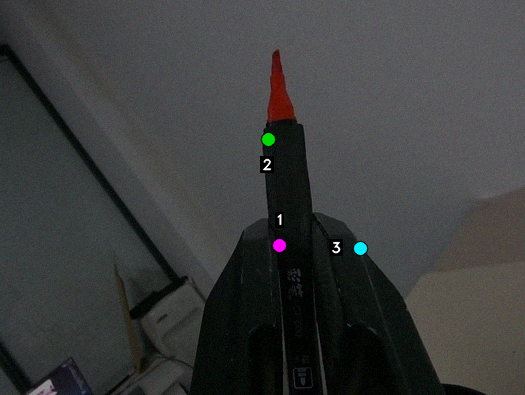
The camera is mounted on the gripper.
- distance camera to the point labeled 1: 3.4 in
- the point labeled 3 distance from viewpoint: 2.9 in
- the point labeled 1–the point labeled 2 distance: 1.2 in
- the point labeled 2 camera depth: 3.8 in
